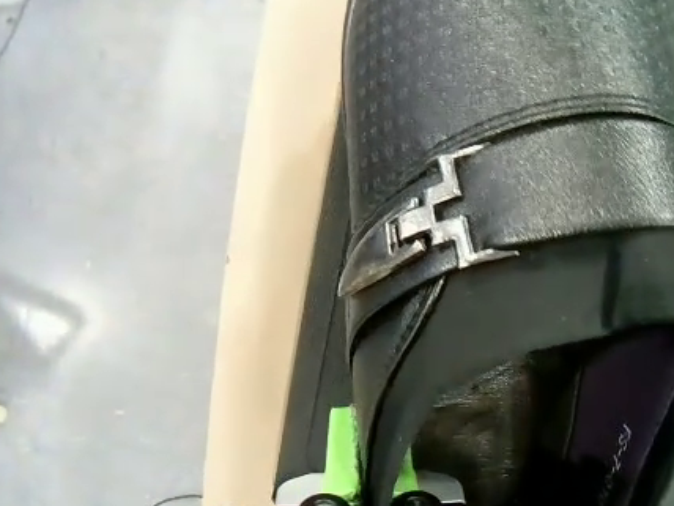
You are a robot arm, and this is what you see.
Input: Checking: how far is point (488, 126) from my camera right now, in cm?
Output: Estimated at 9.3 cm.
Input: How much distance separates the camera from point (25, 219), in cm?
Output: Roughly 113.0 cm from the viewpoint.
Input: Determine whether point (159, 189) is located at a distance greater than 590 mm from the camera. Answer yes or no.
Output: Yes.
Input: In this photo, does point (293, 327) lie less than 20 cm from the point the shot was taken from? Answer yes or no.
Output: No.
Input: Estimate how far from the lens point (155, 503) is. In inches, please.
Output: That's 42.4 in.
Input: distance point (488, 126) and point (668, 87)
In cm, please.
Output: About 3.6 cm.
